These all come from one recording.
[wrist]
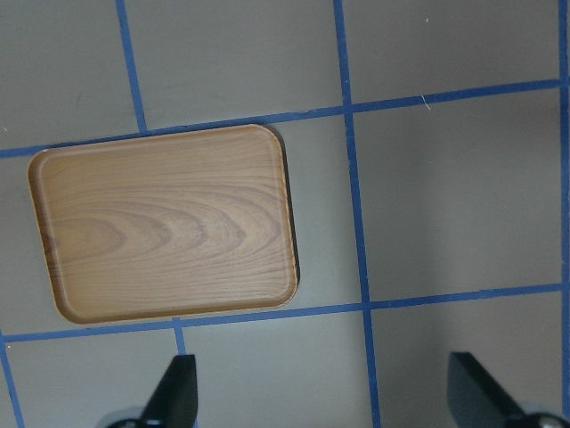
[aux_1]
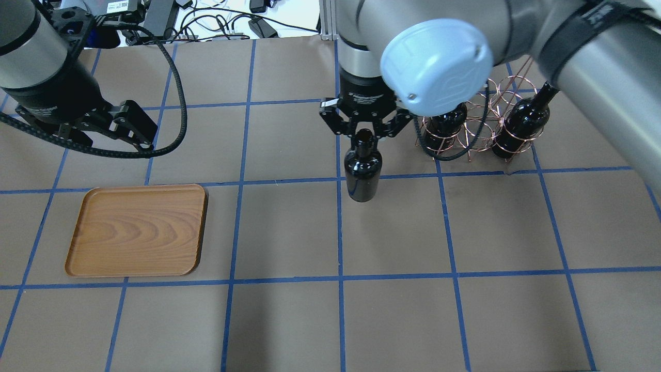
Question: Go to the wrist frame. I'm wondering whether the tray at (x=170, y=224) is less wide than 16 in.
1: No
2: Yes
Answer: 2

